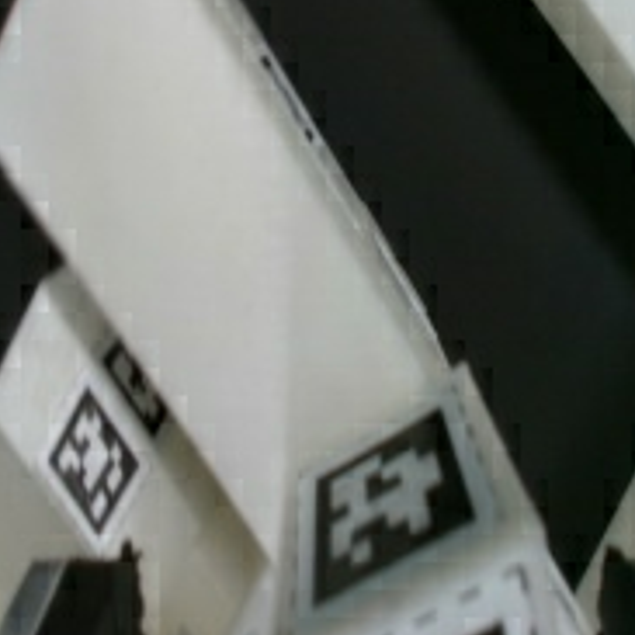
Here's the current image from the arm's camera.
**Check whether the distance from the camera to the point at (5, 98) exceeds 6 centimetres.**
yes

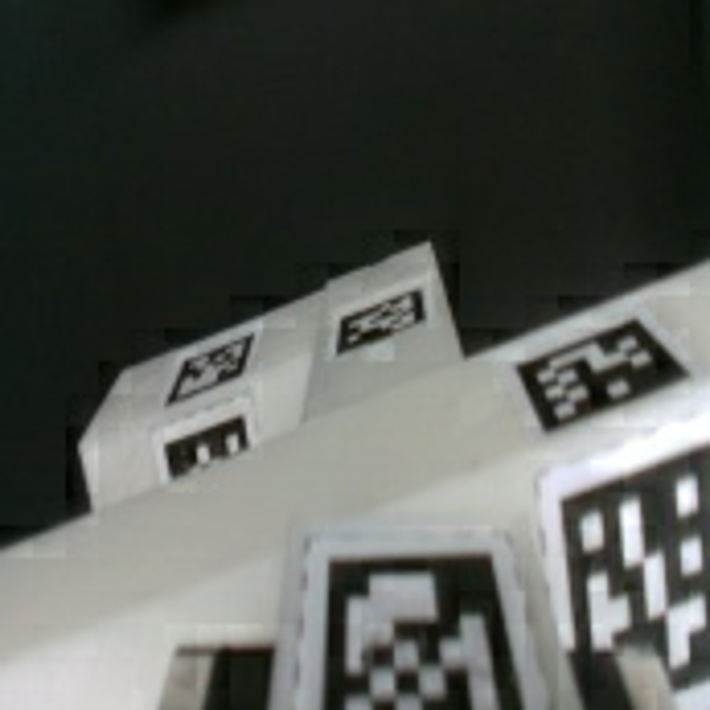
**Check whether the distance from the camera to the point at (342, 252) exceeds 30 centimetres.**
no

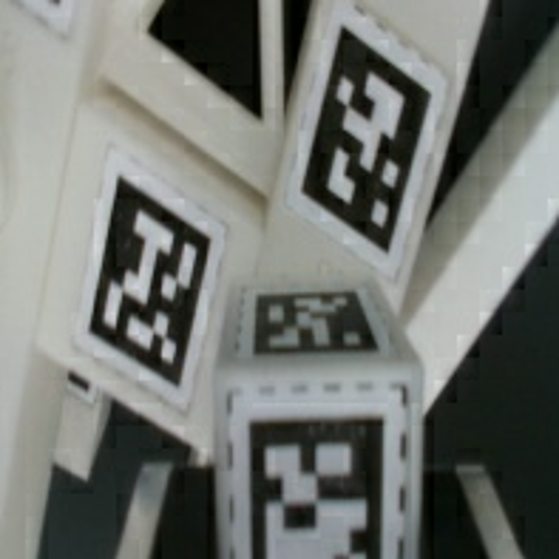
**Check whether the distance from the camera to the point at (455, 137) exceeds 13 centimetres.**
yes

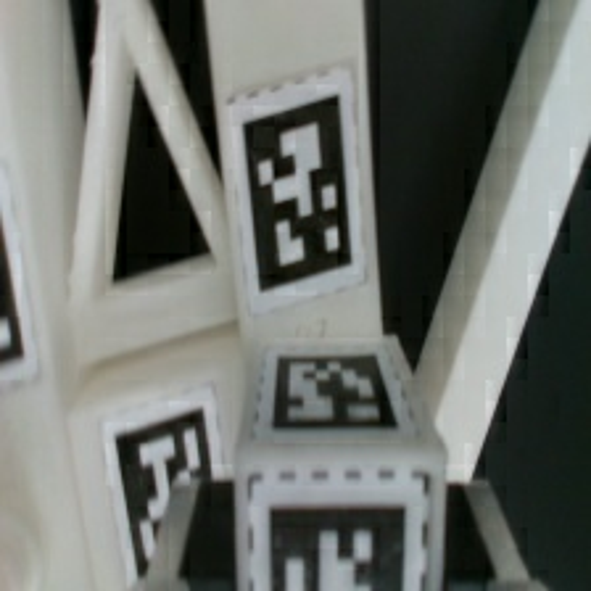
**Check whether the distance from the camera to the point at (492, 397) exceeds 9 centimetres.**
yes

